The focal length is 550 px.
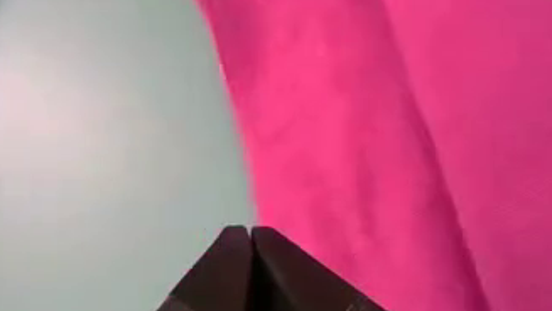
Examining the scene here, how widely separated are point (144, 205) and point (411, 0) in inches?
6.82

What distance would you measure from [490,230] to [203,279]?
0.111 meters

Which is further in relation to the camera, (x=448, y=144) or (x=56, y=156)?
(x=56, y=156)

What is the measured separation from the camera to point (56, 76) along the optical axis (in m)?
0.433

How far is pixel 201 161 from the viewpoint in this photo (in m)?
0.276

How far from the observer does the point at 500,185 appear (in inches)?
6.61

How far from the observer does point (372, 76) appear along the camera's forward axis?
0.215m

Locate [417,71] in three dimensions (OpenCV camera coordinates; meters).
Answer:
(0.048, -0.029, 0.199)

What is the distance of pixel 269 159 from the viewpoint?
23.3 centimetres

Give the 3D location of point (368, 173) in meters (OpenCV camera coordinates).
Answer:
(0.032, 0.006, 0.200)

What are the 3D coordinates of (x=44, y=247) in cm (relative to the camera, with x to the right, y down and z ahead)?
(-16.2, 6.5, 36.5)

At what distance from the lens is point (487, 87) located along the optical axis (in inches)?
7.11

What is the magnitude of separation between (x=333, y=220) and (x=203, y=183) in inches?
3.45

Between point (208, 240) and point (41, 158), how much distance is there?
230 mm

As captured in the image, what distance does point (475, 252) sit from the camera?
16.7cm

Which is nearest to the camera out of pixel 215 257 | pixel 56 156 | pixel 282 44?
pixel 215 257

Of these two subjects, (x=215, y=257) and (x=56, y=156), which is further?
(x=56, y=156)

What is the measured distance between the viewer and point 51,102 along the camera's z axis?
1.407 ft

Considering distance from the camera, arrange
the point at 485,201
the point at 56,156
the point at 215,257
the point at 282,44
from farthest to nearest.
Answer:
the point at 56,156 > the point at 282,44 > the point at 485,201 > the point at 215,257

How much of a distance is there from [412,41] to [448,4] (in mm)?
17

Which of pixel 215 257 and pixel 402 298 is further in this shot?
pixel 402 298

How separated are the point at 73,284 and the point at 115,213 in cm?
5.4

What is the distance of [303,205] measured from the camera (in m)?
0.214
